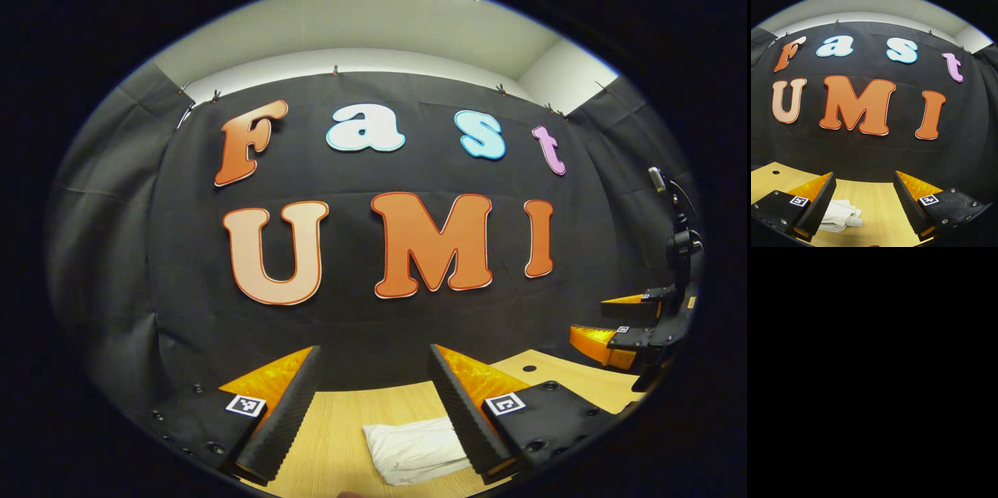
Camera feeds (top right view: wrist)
What's the camera's distance to the trousers seen at (841, 215)? 308 millimeters
I want to know how far pixel (800, 123) is from the camera. 585 millimeters
Where along the depth axis is pixel (809, 170), counting from the camera? 637 millimeters
How far back from the lens is pixel (792, 128)? 591 millimeters
Estimate depth: pixel (923, 174). 633 millimeters
Estimate the distance from the camera to pixel (931, 169). 626 millimeters
distance from camera to pixel (906, 80)? 560 millimeters
Looking at this photo, what's the depth of pixel (769, 91)? 552 millimeters
